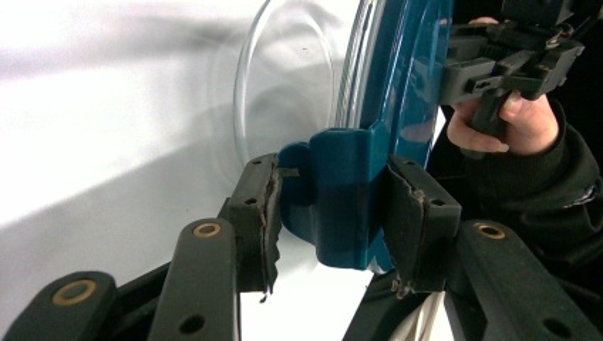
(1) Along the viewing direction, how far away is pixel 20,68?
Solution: 4.2 inches.
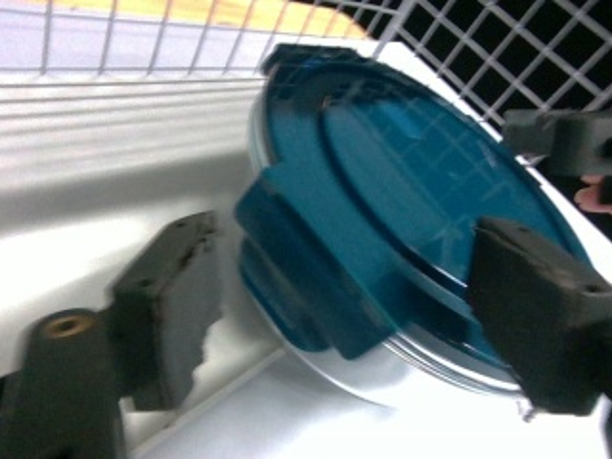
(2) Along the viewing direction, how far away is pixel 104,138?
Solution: 6.9 inches.
